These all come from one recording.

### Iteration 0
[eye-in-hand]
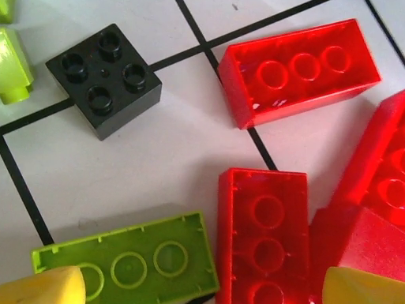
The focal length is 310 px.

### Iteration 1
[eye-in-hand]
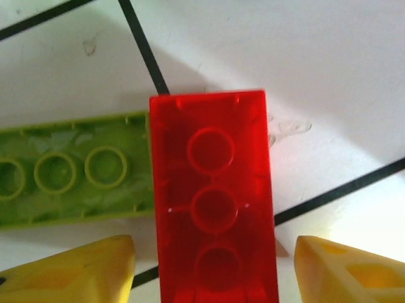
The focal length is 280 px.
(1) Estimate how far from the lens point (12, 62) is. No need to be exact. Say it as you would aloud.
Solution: ten centimetres
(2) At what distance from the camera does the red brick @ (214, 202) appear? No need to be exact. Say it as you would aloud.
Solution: eight centimetres
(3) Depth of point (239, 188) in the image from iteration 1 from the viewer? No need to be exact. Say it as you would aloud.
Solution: eight centimetres
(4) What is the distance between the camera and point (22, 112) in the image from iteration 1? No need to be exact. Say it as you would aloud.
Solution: ten centimetres
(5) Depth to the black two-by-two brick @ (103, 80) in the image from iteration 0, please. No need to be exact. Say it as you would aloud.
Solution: twelve centimetres
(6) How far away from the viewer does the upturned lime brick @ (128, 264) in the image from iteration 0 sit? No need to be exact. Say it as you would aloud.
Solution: twelve centimetres
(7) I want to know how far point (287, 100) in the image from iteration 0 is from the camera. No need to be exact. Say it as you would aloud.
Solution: thirteen centimetres
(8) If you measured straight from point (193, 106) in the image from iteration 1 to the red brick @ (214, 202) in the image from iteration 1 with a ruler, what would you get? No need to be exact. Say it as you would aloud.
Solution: three centimetres
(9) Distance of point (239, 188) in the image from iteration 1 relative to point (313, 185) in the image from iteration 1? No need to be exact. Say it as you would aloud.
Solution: three centimetres
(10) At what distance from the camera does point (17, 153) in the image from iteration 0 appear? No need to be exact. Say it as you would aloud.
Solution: thirteen centimetres
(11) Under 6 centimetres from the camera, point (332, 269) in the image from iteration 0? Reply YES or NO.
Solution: NO
